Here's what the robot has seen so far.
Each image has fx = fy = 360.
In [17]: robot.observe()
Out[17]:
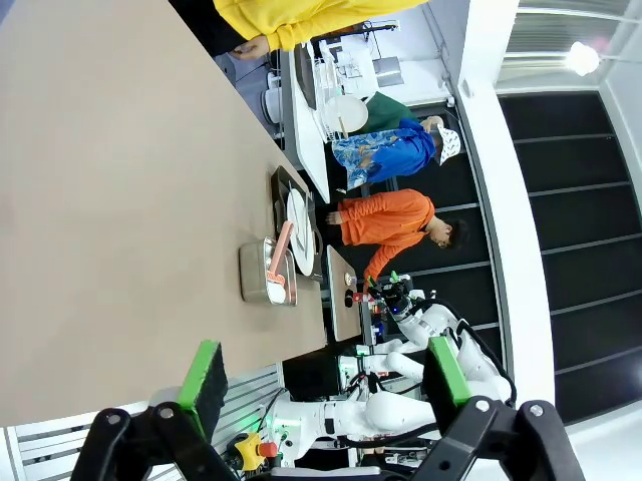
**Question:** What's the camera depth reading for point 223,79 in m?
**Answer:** Close to 0.68 m.

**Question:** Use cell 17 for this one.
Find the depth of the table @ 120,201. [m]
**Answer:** It's about 0.36 m away.

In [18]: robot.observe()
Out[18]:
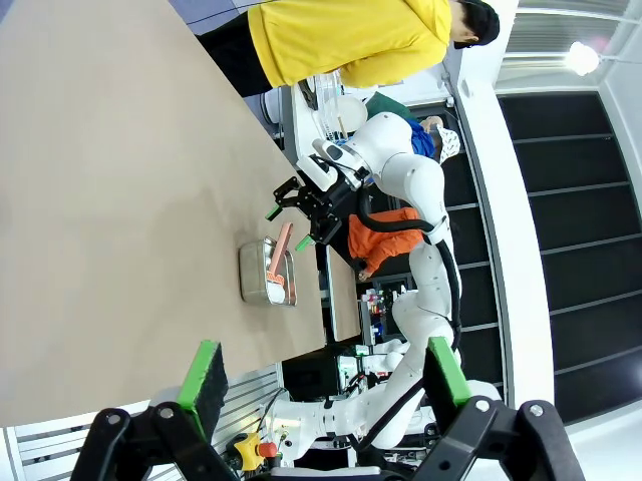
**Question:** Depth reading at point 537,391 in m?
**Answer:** About 3.90 m from the camera.

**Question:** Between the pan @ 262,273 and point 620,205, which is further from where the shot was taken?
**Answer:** Point 620,205 lies farther out.

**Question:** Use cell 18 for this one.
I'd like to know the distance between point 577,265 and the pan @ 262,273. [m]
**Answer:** I get 5.02 m.

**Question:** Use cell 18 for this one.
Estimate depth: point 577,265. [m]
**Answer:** Close to 4.12 m.

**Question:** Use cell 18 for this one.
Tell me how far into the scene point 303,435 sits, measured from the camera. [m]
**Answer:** 0.98 m, roughly.

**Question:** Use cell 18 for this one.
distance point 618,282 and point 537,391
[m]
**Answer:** It comes to 1.93 m.

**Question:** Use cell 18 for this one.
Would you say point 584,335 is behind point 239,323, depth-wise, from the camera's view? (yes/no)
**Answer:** yes

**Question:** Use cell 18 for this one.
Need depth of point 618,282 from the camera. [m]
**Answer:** Its depth is about 3.86 m.

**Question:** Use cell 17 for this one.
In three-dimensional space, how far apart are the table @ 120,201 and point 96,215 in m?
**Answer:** approx 0.04 m

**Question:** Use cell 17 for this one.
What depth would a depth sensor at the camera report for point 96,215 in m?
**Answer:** Looks like 0.32 m.

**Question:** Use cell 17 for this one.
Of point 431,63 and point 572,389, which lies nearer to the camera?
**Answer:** Looks like point 572,389.

